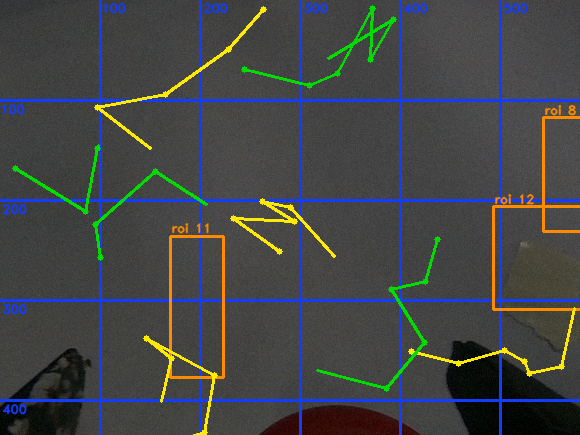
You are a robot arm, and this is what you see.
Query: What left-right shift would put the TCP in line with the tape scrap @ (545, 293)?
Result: 9.4 centimeters to the right
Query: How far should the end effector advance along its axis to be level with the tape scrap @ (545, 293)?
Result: about 5.1 centimeters
